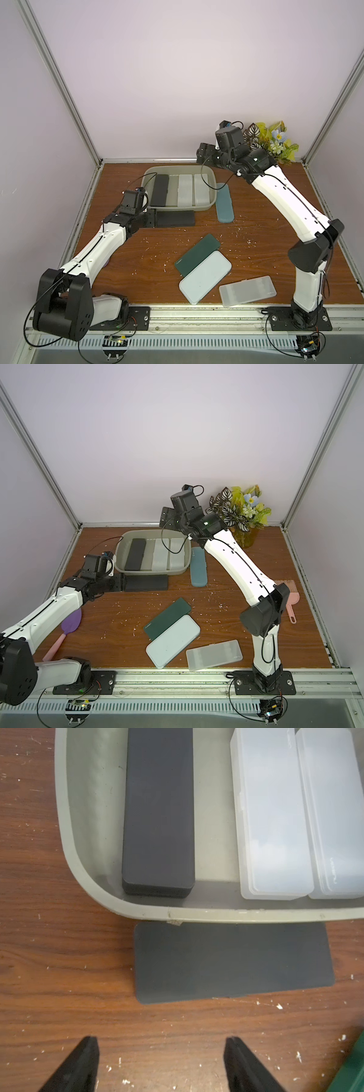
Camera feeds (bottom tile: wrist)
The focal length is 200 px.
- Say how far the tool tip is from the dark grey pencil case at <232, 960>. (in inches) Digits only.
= 4.8
